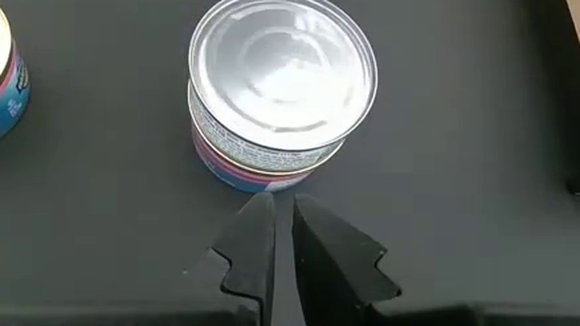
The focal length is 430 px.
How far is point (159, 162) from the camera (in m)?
0.243
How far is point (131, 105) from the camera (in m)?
0.255
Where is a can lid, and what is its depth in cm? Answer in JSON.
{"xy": [284, 61], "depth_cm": 19.3}
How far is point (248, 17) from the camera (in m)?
0.200
